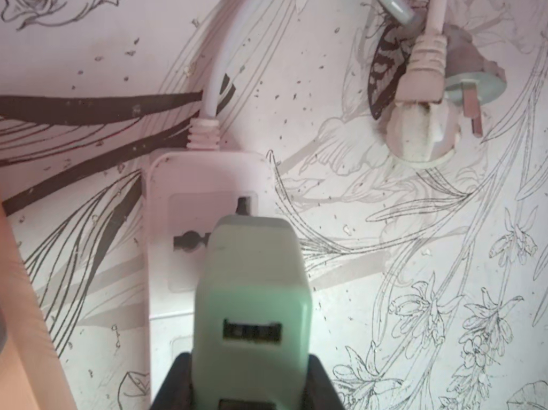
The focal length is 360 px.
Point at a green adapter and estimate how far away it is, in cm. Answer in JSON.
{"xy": [252, 299], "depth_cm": 7.4}
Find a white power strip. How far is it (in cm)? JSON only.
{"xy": [199, 185], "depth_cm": 13.1}
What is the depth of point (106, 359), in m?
0.15
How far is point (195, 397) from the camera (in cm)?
7.7
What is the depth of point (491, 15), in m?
0.21
